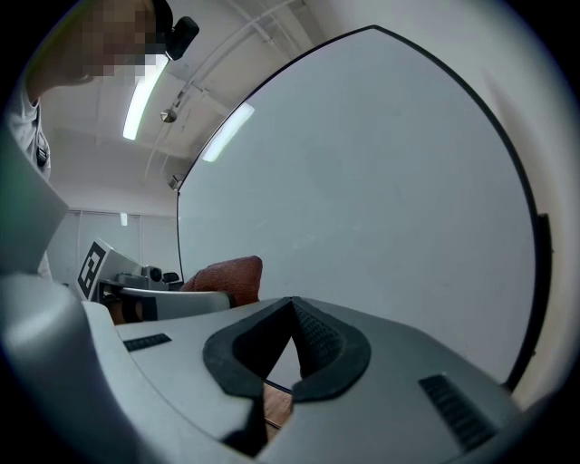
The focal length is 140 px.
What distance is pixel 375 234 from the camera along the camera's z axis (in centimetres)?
16.5

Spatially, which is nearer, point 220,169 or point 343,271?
point 343,271

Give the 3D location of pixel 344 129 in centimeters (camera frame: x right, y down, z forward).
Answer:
(8.6, -16.6, 18.4)

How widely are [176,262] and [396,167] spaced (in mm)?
3095

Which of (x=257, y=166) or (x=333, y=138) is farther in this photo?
(x=257, y=166)

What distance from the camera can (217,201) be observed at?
1.269 feet

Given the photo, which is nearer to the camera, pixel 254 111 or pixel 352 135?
pixel 352 135

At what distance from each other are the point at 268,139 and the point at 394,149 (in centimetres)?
25.2

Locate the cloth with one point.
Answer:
(227, 272)

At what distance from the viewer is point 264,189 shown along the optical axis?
0.278m

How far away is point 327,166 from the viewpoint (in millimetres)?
202

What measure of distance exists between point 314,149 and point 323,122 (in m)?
0.057

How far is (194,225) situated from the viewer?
19.89 inches

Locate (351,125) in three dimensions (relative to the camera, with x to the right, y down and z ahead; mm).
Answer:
(96, -170, 178)

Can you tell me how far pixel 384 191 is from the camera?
0.158 meters

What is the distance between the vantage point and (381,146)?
15.6 cm

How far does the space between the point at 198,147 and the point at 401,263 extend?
336.2 centimetres

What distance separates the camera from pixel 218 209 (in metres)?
0.383
